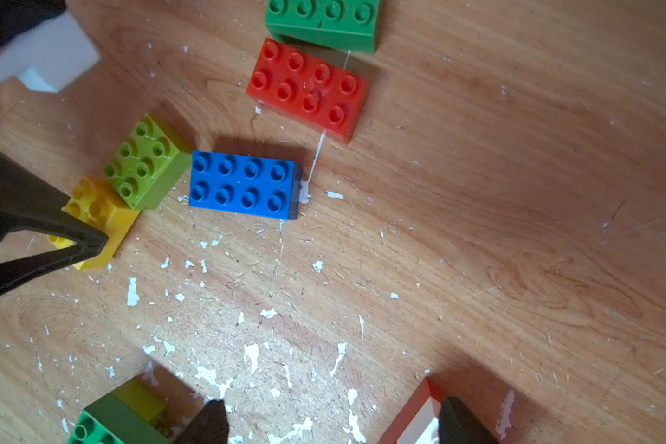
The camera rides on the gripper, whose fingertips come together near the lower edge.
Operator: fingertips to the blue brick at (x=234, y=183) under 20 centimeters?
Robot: Yes
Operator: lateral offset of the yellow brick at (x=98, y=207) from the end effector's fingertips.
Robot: 15.6 centimeters left
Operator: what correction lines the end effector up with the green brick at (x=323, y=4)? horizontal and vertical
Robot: 0.8 centimeters left / 11.9 centimeters up
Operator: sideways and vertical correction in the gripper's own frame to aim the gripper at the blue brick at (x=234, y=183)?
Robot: 6.3 centimeters left / 3.1 centimeters up
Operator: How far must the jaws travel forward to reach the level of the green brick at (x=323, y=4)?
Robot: 14.8 centimeters
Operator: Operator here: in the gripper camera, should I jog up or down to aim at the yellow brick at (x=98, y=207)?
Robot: Up
